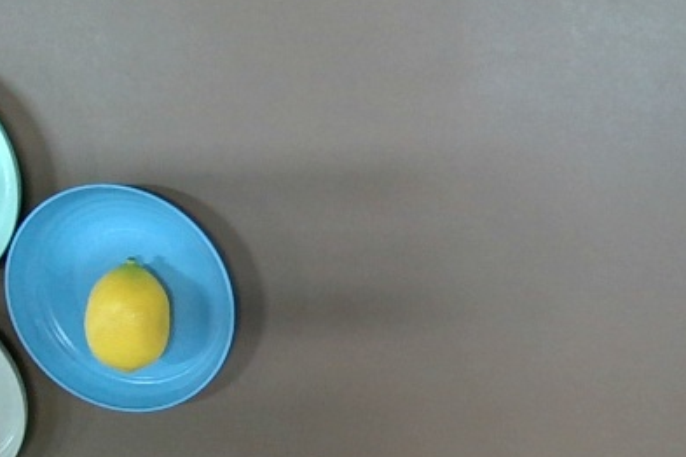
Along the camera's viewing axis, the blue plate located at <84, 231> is 56.0 centimeters out.
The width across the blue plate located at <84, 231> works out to 19.7 centimeters.
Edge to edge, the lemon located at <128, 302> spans 6.6 centimeters.
